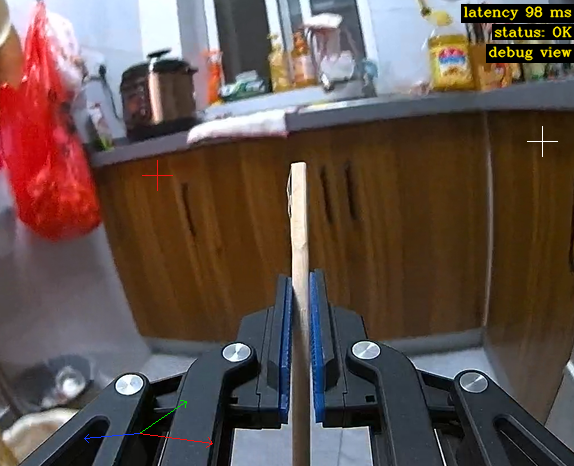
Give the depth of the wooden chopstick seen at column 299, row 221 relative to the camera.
139 mm
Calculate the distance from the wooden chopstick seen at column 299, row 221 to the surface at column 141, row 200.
997 mm
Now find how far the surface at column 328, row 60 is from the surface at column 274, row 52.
370 mm
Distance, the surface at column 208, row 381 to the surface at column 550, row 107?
551 mm
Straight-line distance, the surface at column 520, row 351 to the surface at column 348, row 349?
794 mm
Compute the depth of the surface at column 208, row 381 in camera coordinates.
72 mm
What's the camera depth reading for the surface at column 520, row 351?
632 mm
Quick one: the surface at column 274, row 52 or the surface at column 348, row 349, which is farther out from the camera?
the surface at column 274, row 52
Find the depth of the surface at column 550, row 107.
379 mm
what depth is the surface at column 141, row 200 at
1018 mm
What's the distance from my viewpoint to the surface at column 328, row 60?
1089 mm
